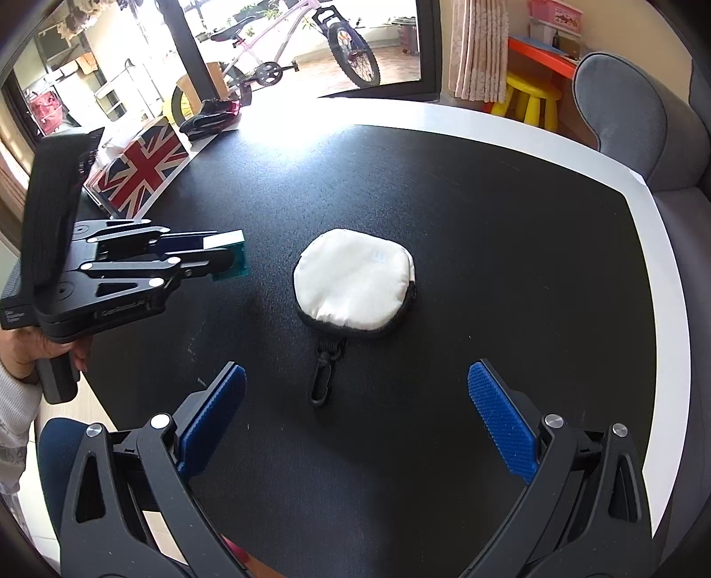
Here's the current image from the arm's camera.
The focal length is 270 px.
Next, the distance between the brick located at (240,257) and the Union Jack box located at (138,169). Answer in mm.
323 mm

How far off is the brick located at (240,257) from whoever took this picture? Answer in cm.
18.9 cm

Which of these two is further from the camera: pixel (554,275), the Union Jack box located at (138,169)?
The Union Jack box located at (138,169)

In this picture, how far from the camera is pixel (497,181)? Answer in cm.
23.1 cm

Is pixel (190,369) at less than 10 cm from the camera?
No

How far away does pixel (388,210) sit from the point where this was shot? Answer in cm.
23.0 cm

